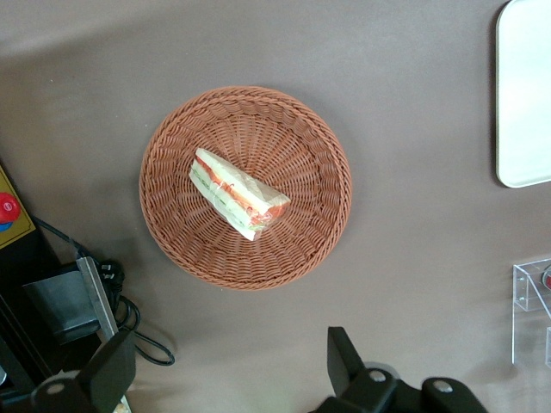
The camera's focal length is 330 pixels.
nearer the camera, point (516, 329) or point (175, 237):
Point (175, 237).
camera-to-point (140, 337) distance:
23.2 inches.
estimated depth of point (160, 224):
18.8 inches.
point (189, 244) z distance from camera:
20.0 inches.
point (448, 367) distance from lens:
25.1 inches.
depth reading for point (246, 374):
24.8 inches.
